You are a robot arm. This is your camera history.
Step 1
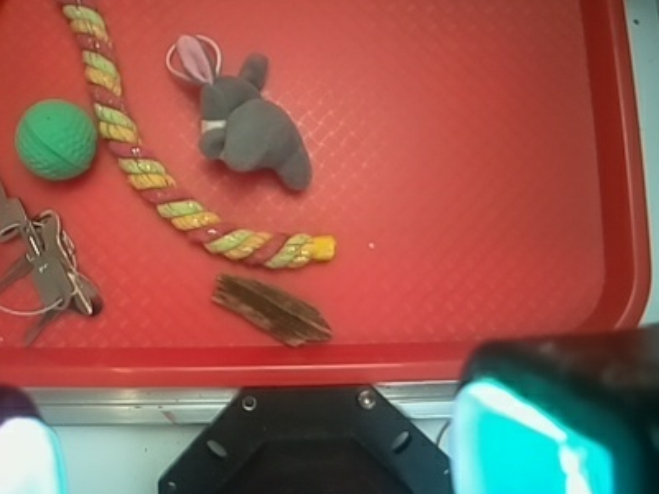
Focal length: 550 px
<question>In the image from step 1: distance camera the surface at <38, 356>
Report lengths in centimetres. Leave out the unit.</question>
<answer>26.9</answer>
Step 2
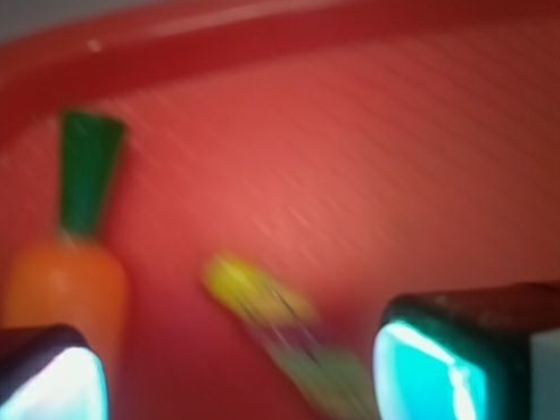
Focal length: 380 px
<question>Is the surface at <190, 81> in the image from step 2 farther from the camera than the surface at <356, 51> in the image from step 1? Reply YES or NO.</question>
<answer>NO.</answer>
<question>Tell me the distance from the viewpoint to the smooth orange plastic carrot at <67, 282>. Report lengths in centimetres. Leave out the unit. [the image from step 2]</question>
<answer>9.0</answer>
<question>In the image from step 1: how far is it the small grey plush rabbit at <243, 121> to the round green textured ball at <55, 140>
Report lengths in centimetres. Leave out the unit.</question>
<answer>9.3</answer>
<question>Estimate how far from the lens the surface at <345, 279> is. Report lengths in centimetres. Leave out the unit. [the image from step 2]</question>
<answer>11.3</answer>
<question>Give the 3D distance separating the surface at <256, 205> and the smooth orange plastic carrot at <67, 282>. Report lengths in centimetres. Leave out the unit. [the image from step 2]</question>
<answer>5.6</answer>
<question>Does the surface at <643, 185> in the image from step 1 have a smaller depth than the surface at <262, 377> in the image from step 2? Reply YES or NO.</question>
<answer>NO.</answer>
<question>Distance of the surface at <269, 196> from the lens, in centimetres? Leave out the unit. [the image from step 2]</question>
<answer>11.4</answer>
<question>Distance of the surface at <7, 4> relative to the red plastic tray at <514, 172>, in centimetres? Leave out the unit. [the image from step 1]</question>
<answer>30.5</answer>
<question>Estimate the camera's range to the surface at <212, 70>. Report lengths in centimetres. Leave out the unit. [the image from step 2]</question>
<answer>11.5</answer>
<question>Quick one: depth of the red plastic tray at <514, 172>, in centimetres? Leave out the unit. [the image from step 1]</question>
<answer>31.7</answer>
